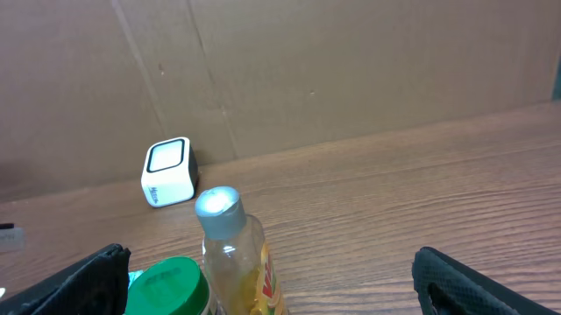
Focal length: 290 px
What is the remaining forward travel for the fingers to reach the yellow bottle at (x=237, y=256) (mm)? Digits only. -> 75
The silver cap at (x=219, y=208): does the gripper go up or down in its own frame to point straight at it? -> down
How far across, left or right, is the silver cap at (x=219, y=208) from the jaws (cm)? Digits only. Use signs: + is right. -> -3.8
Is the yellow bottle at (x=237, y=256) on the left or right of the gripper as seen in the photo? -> left
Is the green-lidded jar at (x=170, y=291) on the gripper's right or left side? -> left
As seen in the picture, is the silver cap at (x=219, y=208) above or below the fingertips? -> above
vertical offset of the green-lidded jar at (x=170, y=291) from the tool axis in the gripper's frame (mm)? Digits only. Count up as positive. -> -127
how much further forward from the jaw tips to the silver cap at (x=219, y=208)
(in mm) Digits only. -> 80
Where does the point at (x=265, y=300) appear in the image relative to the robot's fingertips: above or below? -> below
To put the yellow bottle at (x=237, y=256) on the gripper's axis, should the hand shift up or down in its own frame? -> down
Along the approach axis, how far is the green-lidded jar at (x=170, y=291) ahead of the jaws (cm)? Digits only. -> 9.3
